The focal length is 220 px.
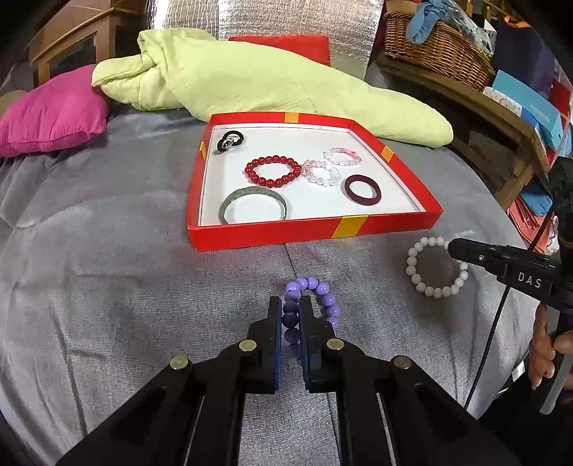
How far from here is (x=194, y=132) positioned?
329 mm

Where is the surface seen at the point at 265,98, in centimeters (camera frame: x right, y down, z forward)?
(-3.7, -26.8, 33.4)

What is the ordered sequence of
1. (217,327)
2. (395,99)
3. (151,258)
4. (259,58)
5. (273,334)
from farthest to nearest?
(395,99)
(259,58)
(151,258)
(217,327)
(273,334)

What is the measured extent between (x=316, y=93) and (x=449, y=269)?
0.374 meters

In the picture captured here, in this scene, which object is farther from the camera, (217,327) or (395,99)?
(395,99)

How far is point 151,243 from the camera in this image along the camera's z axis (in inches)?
6.70

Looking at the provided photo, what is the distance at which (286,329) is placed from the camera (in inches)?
5.25

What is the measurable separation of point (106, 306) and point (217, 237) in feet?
0.366

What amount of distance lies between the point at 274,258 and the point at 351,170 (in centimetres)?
17.4

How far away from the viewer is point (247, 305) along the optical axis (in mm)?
150

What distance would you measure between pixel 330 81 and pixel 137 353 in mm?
502

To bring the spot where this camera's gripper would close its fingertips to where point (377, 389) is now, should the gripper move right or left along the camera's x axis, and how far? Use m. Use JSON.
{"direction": "right", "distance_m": 0.034}

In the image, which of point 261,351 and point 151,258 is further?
point 151,258

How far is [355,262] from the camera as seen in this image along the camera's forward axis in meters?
0.184

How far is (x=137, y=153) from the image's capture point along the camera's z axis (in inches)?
10.88

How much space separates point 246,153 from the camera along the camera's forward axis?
27.5cm

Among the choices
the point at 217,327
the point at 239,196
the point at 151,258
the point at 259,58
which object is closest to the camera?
the point at 217,327

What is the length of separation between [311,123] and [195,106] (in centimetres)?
21.3

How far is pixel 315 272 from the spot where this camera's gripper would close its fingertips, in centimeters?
5.1

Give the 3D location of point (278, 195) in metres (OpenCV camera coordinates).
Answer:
(-0.007, -0.049, 0.213)

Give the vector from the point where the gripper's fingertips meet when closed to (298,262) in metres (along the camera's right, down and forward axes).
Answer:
(0.010, -0.022, 0.047)

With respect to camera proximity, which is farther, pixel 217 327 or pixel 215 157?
pixel 215 157

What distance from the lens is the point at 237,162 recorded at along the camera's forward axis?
259 millimetres

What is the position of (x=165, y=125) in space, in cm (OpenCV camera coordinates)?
(-24.2, -24.4, 34.6)

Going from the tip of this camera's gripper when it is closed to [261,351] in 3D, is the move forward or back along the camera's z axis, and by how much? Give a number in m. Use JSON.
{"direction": "back", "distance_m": 0.054}

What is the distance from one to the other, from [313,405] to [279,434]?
29 millimetres

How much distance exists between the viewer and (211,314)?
0.463 ft
